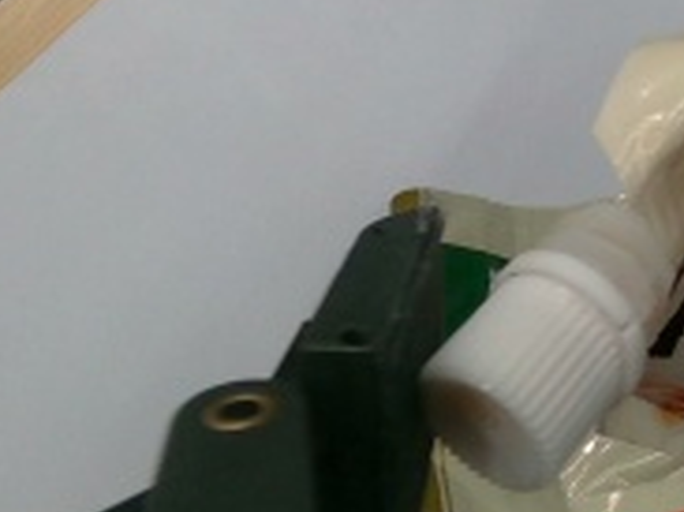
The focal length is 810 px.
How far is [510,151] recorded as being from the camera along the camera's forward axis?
324mm

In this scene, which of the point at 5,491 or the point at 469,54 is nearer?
the point at 5,491

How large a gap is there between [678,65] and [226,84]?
0.315 meters

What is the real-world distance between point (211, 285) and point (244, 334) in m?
0.028

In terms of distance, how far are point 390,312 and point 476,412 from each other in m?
0.015

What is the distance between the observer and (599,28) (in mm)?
346

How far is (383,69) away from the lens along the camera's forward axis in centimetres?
36.9

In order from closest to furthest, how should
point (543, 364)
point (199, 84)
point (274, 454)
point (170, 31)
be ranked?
point (274, 454), point (543, 364), point (199, 84), point (170, 31)

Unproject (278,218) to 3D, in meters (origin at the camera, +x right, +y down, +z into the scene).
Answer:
(-0.024, -0.015, 0.340)

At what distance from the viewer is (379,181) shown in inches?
13.19

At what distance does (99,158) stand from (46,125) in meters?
0.040

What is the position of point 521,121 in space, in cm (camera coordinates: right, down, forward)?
(7.5, -5.6, 33.1)

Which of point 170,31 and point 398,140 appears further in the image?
point 170,31

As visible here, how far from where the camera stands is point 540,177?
31.3 centimetres

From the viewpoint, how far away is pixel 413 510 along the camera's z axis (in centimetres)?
8.4

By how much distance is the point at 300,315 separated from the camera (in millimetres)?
312

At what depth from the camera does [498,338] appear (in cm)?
8.4

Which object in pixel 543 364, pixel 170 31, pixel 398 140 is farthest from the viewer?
pixel 170 31

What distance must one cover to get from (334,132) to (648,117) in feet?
0.872

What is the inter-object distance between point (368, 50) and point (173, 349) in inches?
6.28

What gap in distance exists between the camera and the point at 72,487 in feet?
0.994

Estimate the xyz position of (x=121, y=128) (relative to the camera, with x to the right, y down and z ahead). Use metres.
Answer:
(-0.096, -0.058, 0.392)

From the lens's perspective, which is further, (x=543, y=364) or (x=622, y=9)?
(x=622, y=9)
